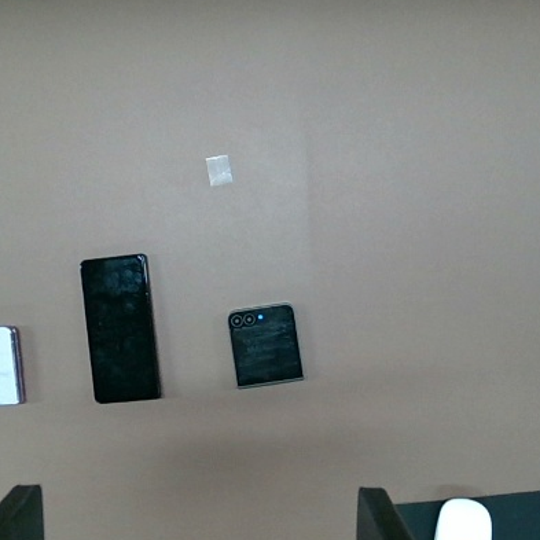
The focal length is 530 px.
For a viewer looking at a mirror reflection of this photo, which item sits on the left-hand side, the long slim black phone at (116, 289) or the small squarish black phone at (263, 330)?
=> The small squarish black phone
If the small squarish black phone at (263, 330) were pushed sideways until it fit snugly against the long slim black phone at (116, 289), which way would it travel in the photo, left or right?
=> Left
